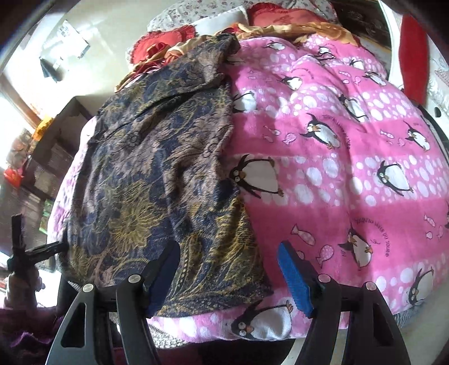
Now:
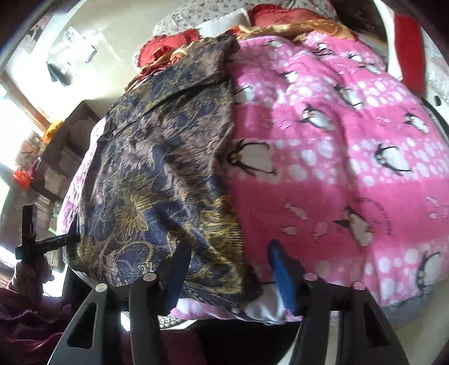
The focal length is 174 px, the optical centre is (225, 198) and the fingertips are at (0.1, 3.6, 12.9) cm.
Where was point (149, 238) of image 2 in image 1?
[148, 255]
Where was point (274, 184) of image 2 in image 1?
[280, 206]
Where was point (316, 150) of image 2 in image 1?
[321, 168]
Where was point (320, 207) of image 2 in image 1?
[326, 230]
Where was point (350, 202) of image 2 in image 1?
[352, 224]
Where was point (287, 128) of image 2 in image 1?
[291, 142]
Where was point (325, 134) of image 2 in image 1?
[330, 151]
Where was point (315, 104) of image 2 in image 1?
[320, 116]
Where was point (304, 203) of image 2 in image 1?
[310, 226]
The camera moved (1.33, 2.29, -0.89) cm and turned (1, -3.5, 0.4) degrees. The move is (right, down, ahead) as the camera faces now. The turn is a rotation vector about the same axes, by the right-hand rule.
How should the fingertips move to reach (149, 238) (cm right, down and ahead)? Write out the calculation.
Same point in image 1: (148, 255)
Lens distortion: too large to triangulate
Estimated depth: about 17.5 cm
Right of the camera: about -8.4 cm
Down from the camera: about 4.3 cm
Offset = (right, down, depth) - fingertips = (-8.4, 4.3, 17.5) - (0.1, 3.6, 12.9) = (-8.5, 0.7, 4.6) cm
Would the fingertips close on that exact spot? no
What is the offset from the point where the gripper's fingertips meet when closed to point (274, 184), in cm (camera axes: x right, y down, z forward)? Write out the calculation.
Same point in image 1: (280, 206)
Lens distortion: small
Without the rotation = (280, 206) rotated by (-1, 3.5, -0.4) degrees = (292, 209)
Parallax in y = 209 - 184 = 25 px
Pixels from centre = 209 - 198 = 11 px
Depth = (focal length * move down - pixels from centre * move ahead) / parallax = (174 * 2.29 - 11 * (-0.89)) / 25 = (398.46 - (-9.79)) / 25 = 408.25 / 25 = 16.3 cm
Right of the camera = (x - centre x) * depth / focal length = (274 - 225) * 16.3 / 174 = 4.6 cm
Down from the camera = (y - centre y) * depth / focal length = (184 - 198) * 16.3 / 174 = -1.3 cm
Offset = (right, down, depth) - fingertips = (4.6, -1.3, 16.3) - (0.1, 3.6, 12.9) = (4.5, -4.9, 3.4) cm
Would the fingertips close on that exact spot? no
